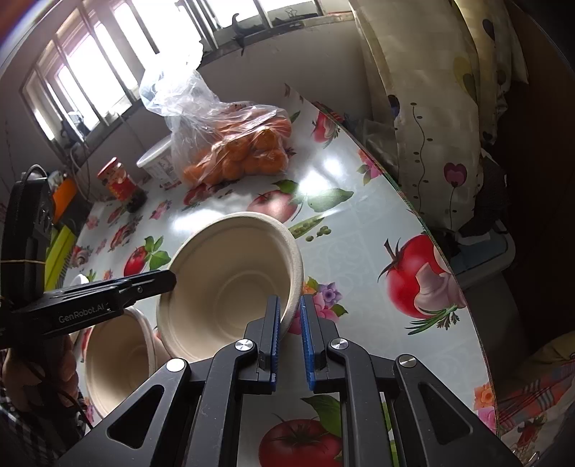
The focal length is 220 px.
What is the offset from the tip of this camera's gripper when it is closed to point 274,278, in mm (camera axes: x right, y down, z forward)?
(-11, -8, 51)

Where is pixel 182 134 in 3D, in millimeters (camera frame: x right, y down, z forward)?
(-176, -186, 309)

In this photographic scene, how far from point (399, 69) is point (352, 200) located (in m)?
0.24

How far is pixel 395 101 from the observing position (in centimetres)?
26.9

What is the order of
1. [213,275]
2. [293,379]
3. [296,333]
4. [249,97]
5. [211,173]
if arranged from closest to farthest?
[293,379], [296,333], [213,275], [211,173], [249,97]

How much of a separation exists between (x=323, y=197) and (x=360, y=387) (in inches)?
8.45

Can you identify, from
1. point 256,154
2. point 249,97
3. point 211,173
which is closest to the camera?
point 256,154

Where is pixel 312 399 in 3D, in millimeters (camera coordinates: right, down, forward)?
(18, 111, 130)

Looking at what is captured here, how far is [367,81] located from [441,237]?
438 mm

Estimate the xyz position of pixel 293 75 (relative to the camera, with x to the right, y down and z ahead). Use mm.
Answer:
(17, -417, 428)

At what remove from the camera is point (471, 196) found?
270 millimetres

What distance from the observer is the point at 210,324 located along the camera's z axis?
178 mm

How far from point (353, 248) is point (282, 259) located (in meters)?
0.07

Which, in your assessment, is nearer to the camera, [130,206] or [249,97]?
[130,206]

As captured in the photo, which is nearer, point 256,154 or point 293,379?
point 293,379

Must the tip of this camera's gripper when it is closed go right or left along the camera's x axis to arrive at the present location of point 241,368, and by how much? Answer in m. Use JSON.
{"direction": "left", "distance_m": 0.017}

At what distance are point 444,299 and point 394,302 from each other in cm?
4.0

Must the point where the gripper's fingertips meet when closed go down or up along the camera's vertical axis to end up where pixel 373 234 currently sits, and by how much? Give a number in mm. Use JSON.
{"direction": "up", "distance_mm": 46}

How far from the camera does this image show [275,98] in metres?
0.47

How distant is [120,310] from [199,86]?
255mm

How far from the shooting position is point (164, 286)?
0.536 feet

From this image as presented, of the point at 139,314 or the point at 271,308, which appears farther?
the point at 139,314

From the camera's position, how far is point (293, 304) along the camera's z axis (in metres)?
0.12

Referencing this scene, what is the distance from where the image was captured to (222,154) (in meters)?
0.30

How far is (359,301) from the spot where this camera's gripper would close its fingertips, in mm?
66

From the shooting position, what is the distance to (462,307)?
11.7 cm

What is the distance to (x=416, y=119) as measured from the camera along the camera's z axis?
0.864 feet
